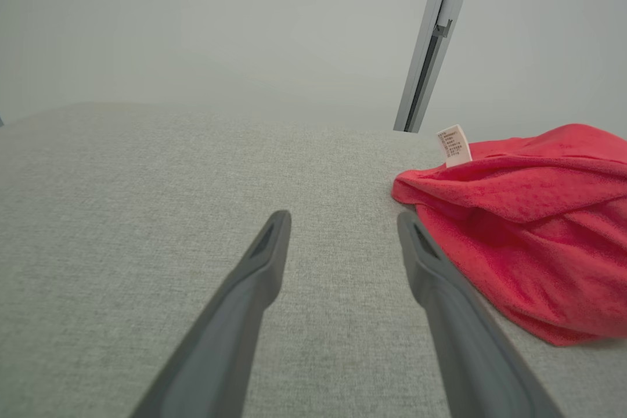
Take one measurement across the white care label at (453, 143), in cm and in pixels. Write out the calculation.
Real size ≈ 2.9 cm
Endpoints: (449, 128), (459, 163)
Apparent size = sqrt((459 - 449)^2 + (163 - 128)^2) = 36 px
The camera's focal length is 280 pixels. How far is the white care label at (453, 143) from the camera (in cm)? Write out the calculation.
Depth = focal length * real size / apparent size = 280 * 2.9 / 36 = 22.6 cm
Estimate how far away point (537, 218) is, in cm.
17.0
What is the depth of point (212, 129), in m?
0.331
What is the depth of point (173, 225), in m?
0.196
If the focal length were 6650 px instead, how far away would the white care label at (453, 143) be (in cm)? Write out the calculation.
Depth = focal length * real size / apparent size = 6650 * 2.9 / 36 = 535.7 cm
